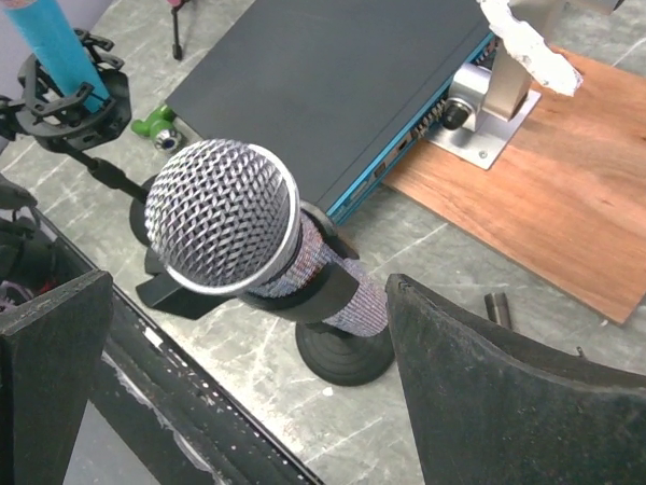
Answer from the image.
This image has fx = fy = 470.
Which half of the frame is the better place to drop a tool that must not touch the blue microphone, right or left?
right
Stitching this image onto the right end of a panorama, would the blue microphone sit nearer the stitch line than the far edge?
yes
